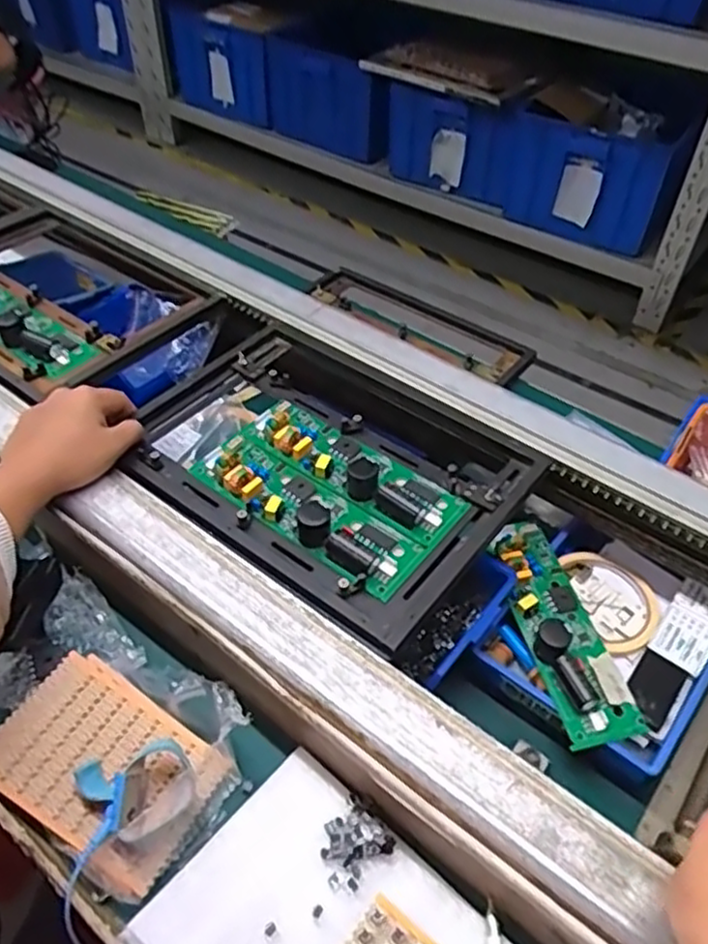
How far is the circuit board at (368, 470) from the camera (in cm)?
54.7
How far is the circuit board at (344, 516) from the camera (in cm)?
51.4
